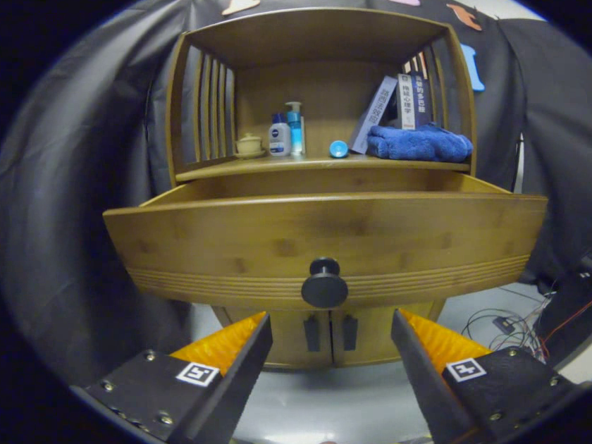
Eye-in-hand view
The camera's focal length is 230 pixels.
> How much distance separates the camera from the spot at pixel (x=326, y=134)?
about 0.65 m
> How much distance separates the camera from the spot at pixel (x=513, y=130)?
about 0.61 m
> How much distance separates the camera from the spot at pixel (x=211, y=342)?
about 0.10 m
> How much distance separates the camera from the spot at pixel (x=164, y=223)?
about 0.20 m
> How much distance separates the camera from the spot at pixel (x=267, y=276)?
about 0.21 m
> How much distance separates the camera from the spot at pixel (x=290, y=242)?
about 0.19 m
